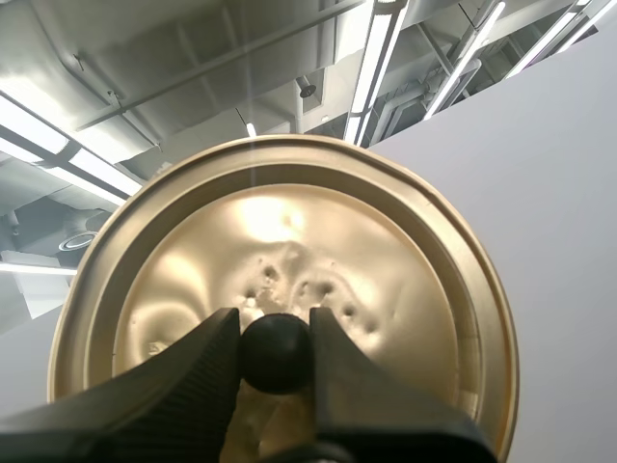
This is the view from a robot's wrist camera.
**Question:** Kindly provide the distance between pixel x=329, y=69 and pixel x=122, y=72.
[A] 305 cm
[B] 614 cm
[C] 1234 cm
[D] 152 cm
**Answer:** [D] 152 cm

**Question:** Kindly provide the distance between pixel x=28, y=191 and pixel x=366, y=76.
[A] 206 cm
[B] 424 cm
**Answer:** [A] 206 cm

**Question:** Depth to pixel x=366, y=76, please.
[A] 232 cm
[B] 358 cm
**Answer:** [A] 232 cm

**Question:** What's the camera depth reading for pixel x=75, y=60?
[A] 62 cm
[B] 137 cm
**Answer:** [B] 137 cm

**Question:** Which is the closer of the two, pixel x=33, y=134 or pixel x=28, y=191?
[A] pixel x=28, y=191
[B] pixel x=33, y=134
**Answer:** [B] pixel x=33, y=134

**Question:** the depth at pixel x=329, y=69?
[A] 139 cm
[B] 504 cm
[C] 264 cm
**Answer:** [C] 264 cm

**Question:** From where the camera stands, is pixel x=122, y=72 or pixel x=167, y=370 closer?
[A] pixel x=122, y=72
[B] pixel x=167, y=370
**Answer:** [B] pixel x=167, y=370

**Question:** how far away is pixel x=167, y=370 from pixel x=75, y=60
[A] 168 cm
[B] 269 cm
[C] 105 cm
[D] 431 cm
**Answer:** [A] 168 cm

